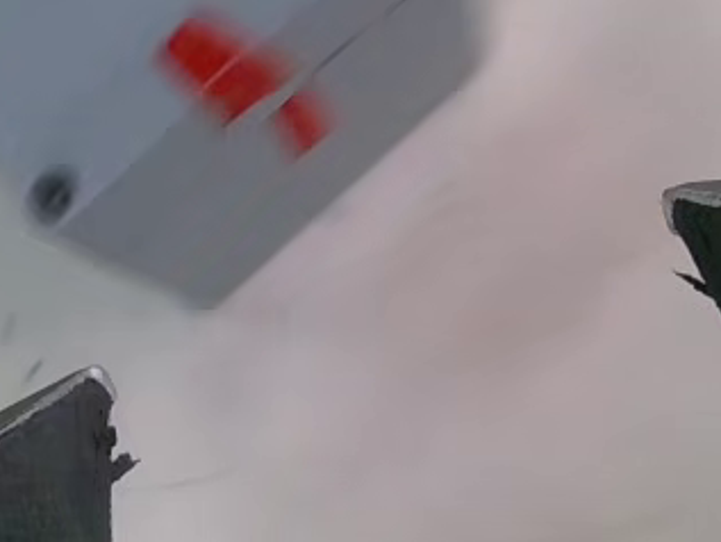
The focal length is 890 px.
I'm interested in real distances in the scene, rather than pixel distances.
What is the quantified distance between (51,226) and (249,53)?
0.112 feet

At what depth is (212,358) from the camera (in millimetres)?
158

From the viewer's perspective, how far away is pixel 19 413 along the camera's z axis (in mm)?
90

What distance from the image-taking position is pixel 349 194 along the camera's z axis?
0.544 feet

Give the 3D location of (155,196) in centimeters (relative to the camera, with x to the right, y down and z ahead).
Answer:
(-2.9, -1.1, 12.5)

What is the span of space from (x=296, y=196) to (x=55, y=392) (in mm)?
63

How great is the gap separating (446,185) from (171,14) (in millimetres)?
65

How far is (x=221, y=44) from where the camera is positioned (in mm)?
117

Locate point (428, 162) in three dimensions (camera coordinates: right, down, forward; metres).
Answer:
(0.013, -0.020, 0.166)

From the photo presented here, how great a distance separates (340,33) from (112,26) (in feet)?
0.104

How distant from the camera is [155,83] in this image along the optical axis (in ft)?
0.383

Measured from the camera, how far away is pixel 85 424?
0.341 ft

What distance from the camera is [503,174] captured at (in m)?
0.164

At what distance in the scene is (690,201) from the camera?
3.85 inches

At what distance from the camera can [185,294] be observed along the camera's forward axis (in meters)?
0.153

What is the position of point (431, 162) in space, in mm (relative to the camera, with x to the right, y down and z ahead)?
(13, -20, 166)

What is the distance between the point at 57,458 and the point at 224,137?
53 millimetres

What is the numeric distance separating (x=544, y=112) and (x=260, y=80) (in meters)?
0.064
